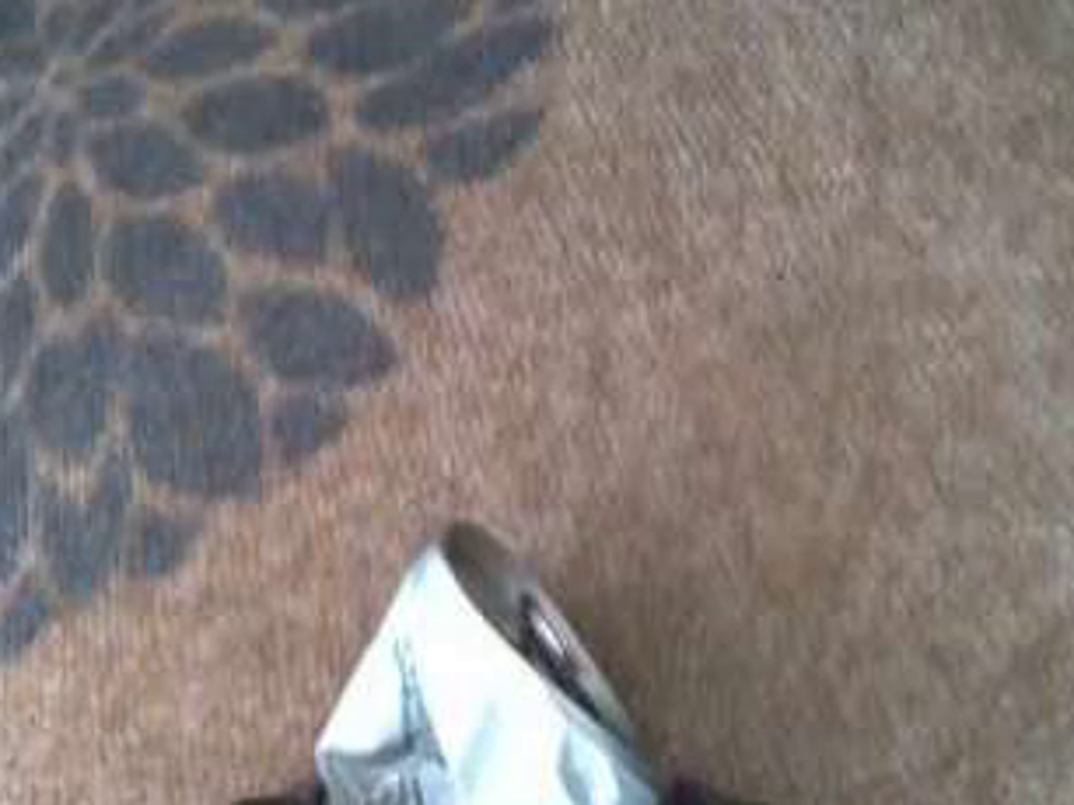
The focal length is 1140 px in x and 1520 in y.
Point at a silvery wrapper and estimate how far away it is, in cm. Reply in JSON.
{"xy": [491, 789], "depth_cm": 19.1}
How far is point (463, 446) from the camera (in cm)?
26.8
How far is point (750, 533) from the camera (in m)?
0.234
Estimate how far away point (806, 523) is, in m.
0.231
